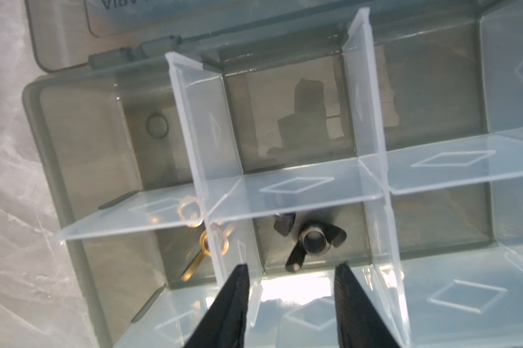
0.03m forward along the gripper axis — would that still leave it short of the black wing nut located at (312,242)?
Yes

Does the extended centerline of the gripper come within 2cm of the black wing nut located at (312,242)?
No

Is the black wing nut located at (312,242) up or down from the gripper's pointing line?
Down

